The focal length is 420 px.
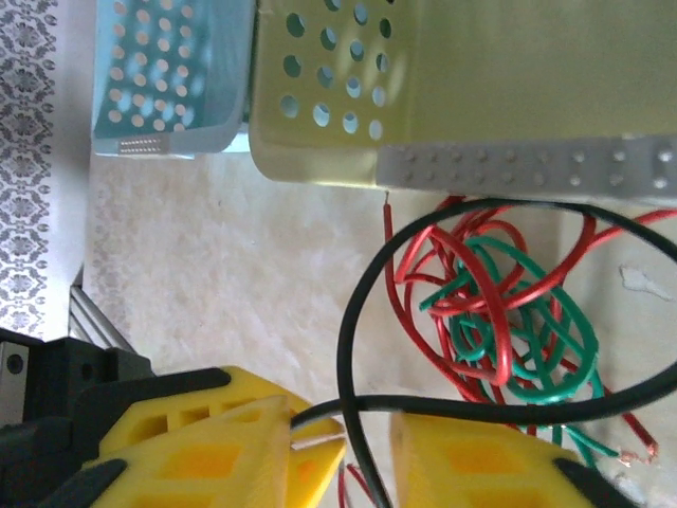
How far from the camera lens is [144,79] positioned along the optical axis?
30.7 cm

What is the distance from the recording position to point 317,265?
252mm

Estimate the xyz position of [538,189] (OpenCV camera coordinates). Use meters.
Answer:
(0.039, -0.013, 0.081)

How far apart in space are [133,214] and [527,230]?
1.422ft

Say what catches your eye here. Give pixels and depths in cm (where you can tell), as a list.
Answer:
- black cable [347,328]
- red-green knot [497,318]
- blue basket [169,74]: 31.9 cm

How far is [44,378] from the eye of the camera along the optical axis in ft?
0.43

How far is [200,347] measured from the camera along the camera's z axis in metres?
0.36

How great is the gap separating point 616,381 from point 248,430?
134mm

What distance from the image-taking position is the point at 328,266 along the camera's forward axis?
246 millimetres

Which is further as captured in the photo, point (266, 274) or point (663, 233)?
point (266, 274)

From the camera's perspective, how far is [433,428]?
2.90 inches

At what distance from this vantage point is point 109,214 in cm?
53.3

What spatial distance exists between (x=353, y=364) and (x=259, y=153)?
5.22 inches

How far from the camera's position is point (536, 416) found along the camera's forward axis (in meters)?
0.07

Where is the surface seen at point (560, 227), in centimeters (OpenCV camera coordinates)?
(8.3, -1.2, 15.6)

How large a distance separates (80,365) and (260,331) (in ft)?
0.53

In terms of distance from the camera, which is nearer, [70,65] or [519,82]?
[519,82]

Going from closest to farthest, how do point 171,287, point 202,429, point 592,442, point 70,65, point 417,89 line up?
point 202,429, point 592,442, point 417,89, point 171,287, point 70,65
